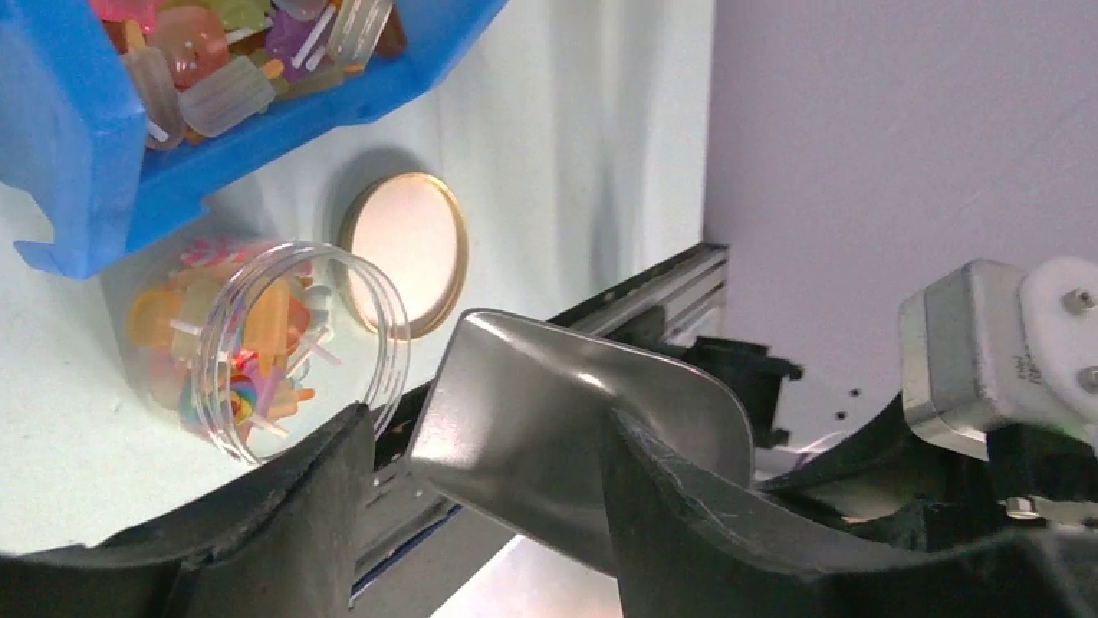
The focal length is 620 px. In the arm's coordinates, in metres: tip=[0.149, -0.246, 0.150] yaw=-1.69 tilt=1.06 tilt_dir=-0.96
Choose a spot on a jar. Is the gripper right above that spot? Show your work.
Jar: at (253, 351)
Going straight down, the gripper lands at: (242, 353)
Offset right in the image ≈ 0.005 m
Offset up in the image ≈ -0.001 m
Image right, in the arm's axes = (cos(yaw), sin(yaw)) = (cos(-1.69), sin(-1.69)) = (-0.119, -0.993)
Image up, in the arm's axes = (-sin(yaw), cos(yaw)) = (0.993, -0.119)
Move = offset right * image right + offset up * image up = 0.005 * (-0.119, -0.993) + (-0.001) * (0.993, -0.119) = (-0.002, -0.005) m
Target = tip + move = (0.149, -0.246) + (-0.002, -0.005) = (0.147, -0.251) m
Distance to move = sqrt((-0.002)^2 + (-0.005)^2) = 0.005 m
Lined up (within 0.02 m)? 0.005 < 0.02, so yes
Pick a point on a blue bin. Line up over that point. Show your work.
Blue bin: at (114, 214)
Going straight down, the gripper lands at: (242, 353)
Offset right in the image ≈ -0.050 m
Offset up in the image ≈ 0.049 m
Image right, in the arm's axes = (cos(yaw), sin(yaw)) = (cos(-1.69), sin(-1.69)) = (-0.119, -0.993)
Image up, in the arm's axes = (-sin(yaw), cos(yaw)) = (0.993, -0.119)
Move = offset right * image right + offset up * image up = -0.050 * (-0.119, -0.993) + 0.049 * (0.993, -0.119) = (0.055, 0.044) m
Target = tip + move = (0.149, -0.246) + (0.055, 0.044) = (0.204, -0.202) m
Distance to move = sqrt(0.055^2 + 0.044^2) = 0.070 m
Lined up already (within 0.02 m)? 0.070 >= 0.02, so no
